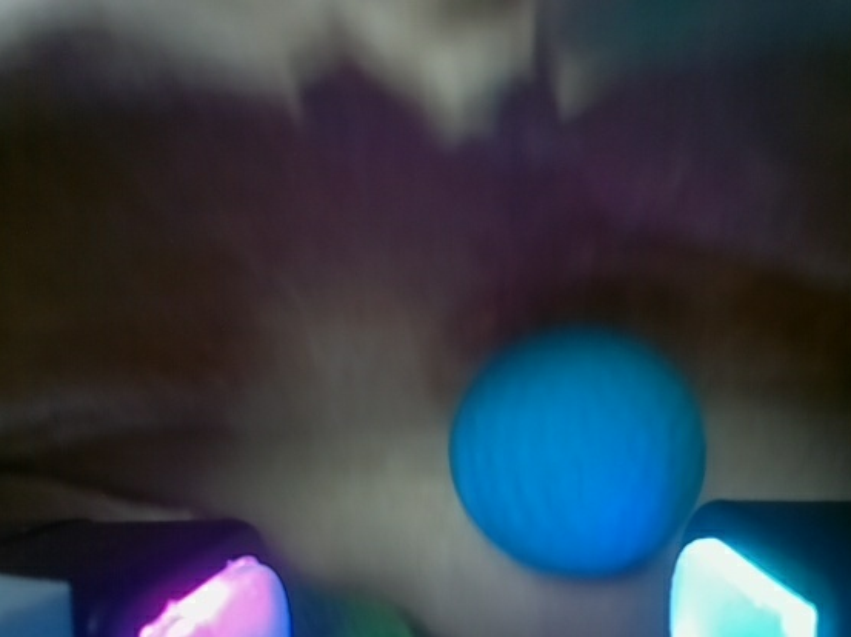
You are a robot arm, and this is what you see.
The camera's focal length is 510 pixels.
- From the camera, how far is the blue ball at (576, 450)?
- It's roughly 7.0 centimetres from the lens.
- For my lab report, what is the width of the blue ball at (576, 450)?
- Looks like 3.7 centimetres.
